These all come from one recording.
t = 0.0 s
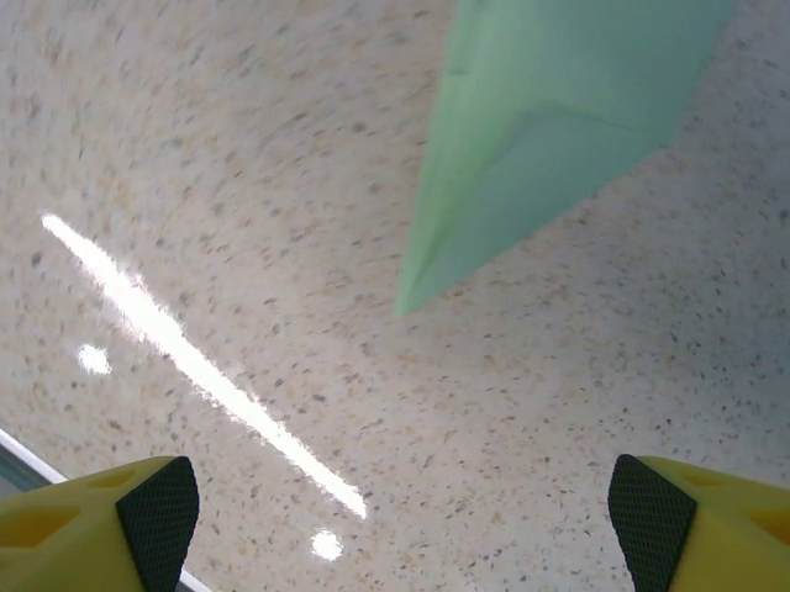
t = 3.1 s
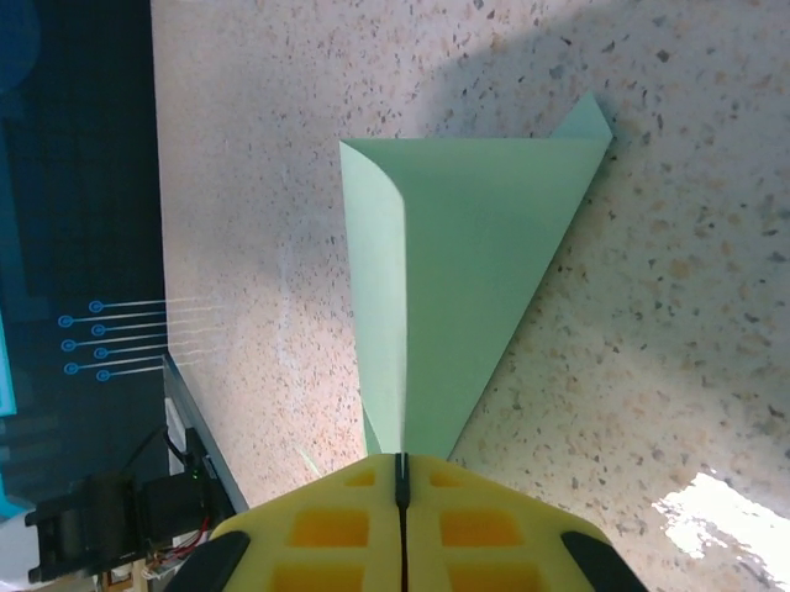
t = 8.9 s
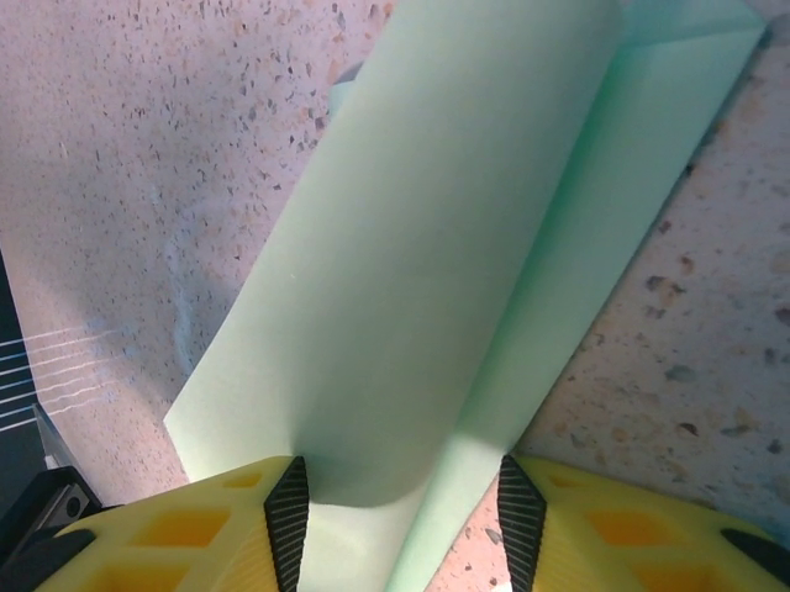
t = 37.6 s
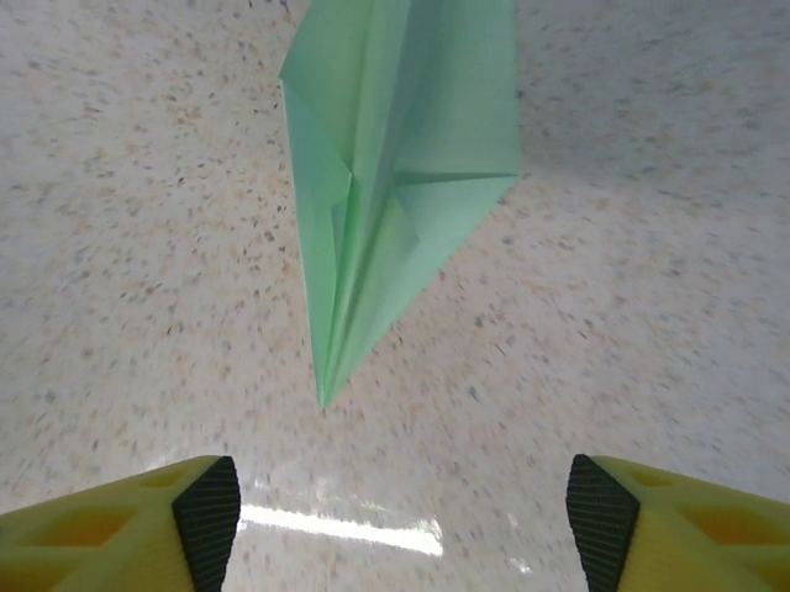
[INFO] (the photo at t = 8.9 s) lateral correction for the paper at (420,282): Right: 0.3 centimeters
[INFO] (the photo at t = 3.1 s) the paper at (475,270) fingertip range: 5.1 centimeters
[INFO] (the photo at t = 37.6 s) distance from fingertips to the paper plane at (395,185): 14.1 centimeters
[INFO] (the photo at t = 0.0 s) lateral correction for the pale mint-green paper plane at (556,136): Right: 6.2 centimeters
